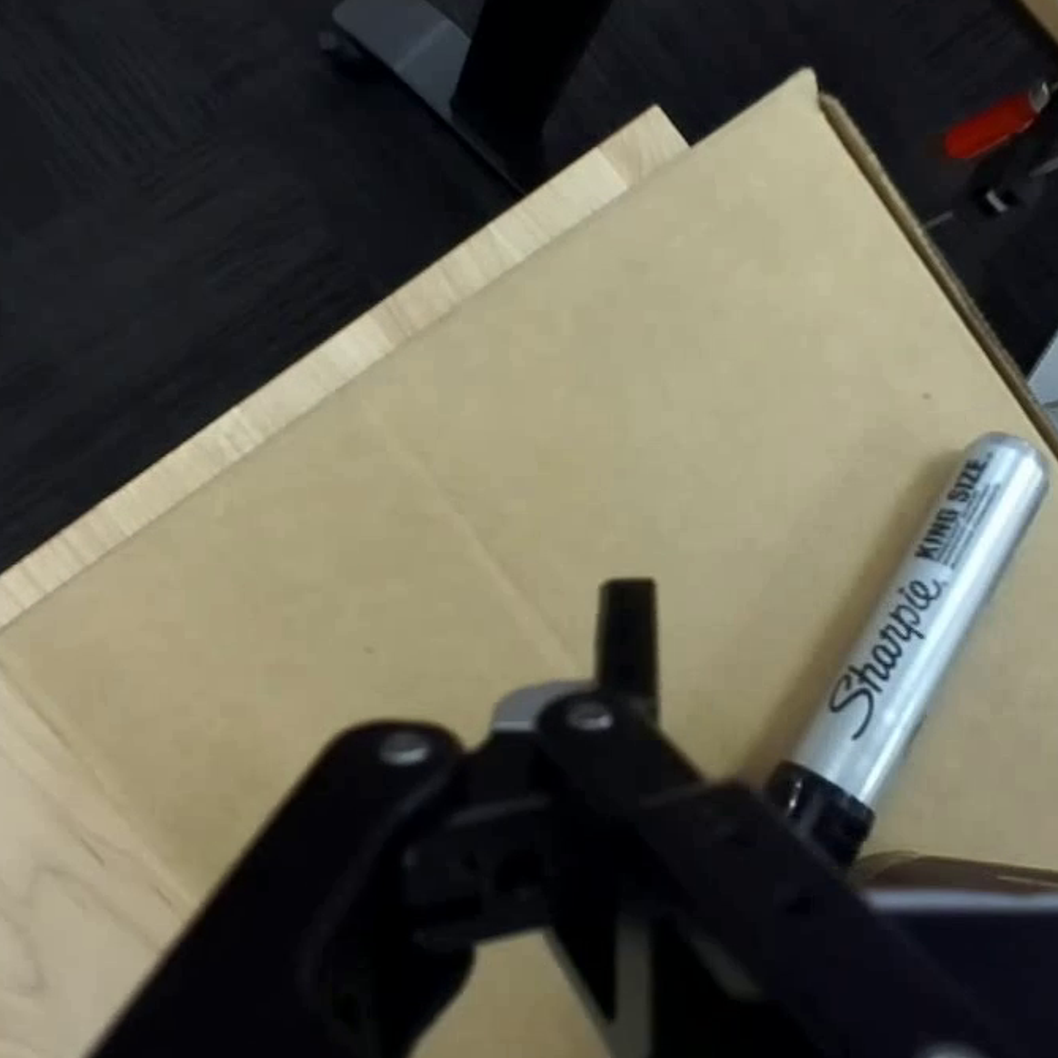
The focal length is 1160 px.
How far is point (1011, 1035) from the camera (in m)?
0.076
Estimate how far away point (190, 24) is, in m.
1.103
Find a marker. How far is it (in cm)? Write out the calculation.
Pixel: (826, 788)
Endpoints: (870, 619), (949, 661)
Apparent size = sqrt((949 - 870)^2 + (661 - 619)^2) = 89 px
Actual size: about 1.9 cm
Depth = focal length * actual size / apparent size = 1160 * 1.9 / 89 = 24.8 cm
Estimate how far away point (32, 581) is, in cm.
28.4
